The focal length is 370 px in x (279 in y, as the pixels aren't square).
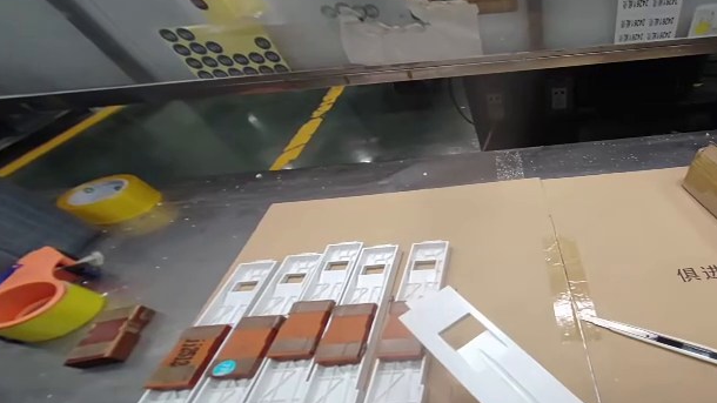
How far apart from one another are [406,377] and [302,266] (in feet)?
0.855

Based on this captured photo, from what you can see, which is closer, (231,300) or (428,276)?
(428,276)

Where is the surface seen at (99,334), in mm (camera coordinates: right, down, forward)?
(-274, 213, 592)

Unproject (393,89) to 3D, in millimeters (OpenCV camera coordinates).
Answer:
(228, -899, 2543)

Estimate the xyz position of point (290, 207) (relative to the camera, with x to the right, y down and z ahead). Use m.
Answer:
(-0.099, 0.016, 0.739)

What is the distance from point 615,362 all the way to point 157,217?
793 millimetres

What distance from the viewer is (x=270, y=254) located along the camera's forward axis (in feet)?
2.052

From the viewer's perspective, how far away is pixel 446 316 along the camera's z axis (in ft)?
0.881

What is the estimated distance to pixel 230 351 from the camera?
468mm

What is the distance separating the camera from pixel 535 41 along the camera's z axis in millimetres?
530

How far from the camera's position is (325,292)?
51.5 centimetres

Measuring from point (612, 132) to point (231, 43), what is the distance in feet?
4.566

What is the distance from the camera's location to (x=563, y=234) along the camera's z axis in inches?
17.38

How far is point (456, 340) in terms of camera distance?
26.6 cm

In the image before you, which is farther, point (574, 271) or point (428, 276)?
point (428, 276)

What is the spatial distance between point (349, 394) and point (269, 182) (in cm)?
55.3

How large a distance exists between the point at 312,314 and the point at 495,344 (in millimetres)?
268

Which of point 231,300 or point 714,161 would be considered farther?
point 231,300

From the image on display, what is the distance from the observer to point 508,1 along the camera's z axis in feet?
1.668

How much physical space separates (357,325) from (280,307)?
0.128 meters

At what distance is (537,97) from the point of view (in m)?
0.845
